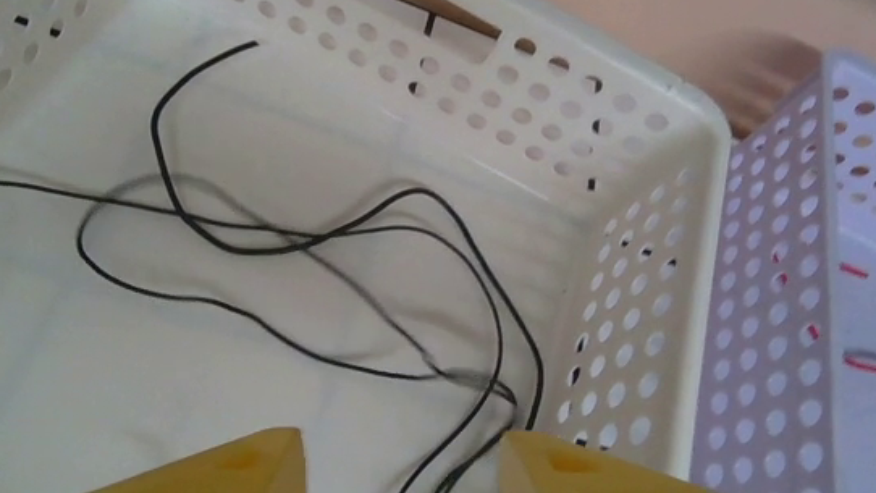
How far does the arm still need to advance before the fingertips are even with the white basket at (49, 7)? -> about 0.178 meters
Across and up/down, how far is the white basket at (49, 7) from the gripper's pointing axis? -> left by 0.130 meters and up by 0.041 meters
